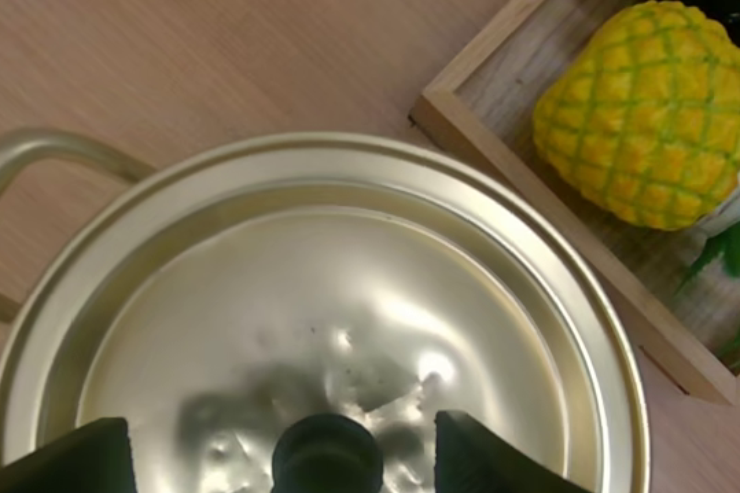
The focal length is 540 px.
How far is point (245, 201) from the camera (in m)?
0.136
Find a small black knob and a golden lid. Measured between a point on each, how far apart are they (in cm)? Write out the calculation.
Small black knob: pixel (326, 485), depth ≈ 11.0 cm
Golden lid: pixel (310, 302), depth ≈ 13.9 cm
Gap across the image ≈ 3.9 cm
Depth gap = 13.9 - 11.0 = 2.9 cm
Total distance = √(gap across the image² + depth gap²) = √(3.9² + 2.9²) = 4.9 cm
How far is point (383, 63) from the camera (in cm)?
20.5
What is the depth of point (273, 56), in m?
0.204
